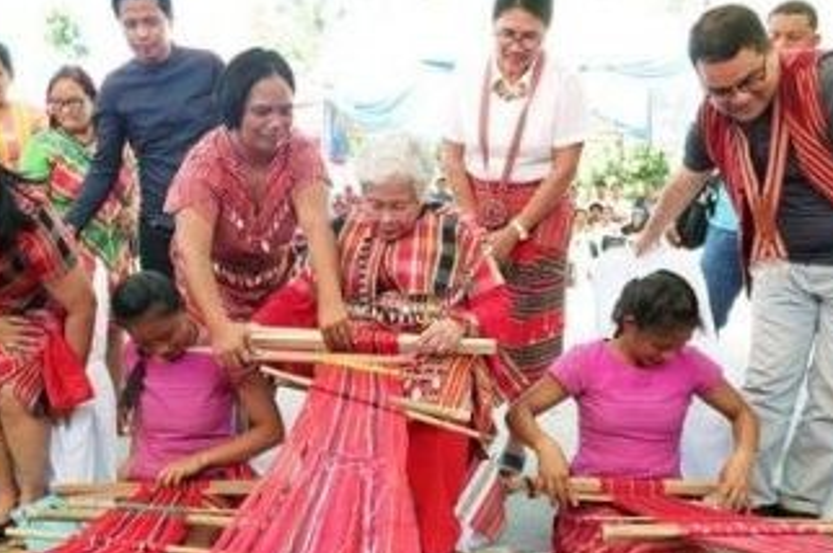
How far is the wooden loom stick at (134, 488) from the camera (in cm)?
185.4
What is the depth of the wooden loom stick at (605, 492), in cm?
204.9
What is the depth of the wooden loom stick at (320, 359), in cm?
192.9
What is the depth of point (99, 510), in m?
1.65
